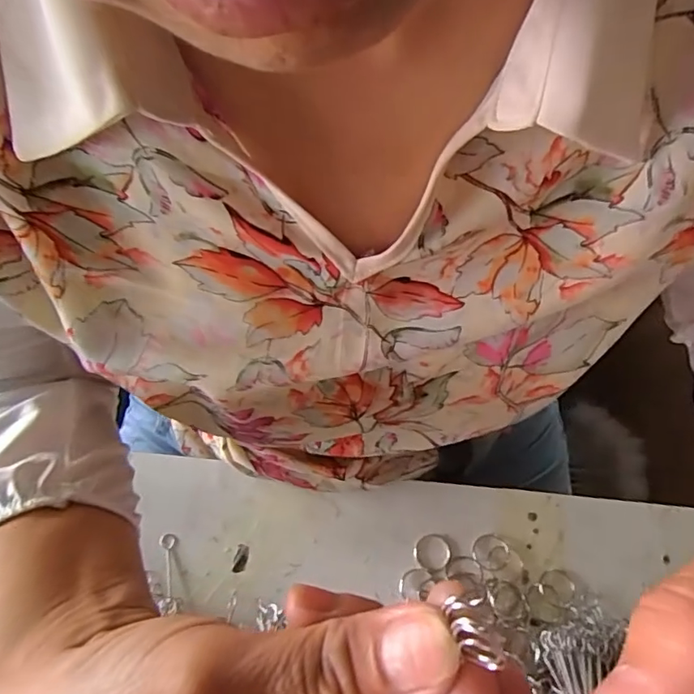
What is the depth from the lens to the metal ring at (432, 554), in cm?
36.5
